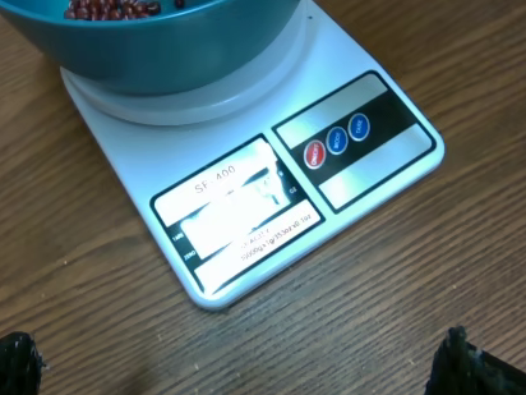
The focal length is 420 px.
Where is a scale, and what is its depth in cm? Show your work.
Position in the image: (261, 157)
Edge pixels: (130, 196), (365, 52)
Size in pixels = sqrt((365 - 130)^2 + (196 - 52)^2) = 276 px
Actual size ≈ 14.9 cm
Depth = focal length * actual size / size in pixels = 420 * 14.9 / 276 = 22.7 cm
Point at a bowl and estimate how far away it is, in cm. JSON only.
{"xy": [165, 54], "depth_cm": 16.0}
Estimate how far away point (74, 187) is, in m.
0.233
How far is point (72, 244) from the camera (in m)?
0.219
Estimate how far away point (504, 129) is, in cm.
23.1
